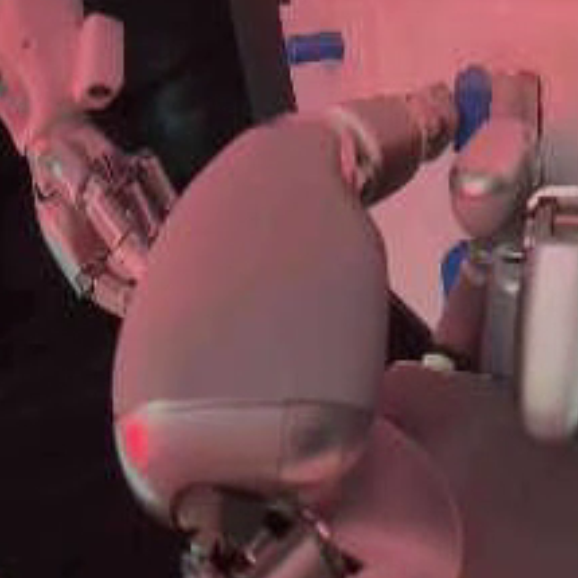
I need to know: is pixel 299,76 over 50 centimeters from the camera?
No.
I need to know: is pixel 568,79 over 20 centimeters from the camera?
No.
I need to know: is pixel 426,6 over 6.4 centimeters from the camera?
Yes.
I need to know: is pixel 396,60 over 10 centimeters from the camera?
Yes.
I need to know: is pixel 334,90 over 50 centimeters from the camera?
No.
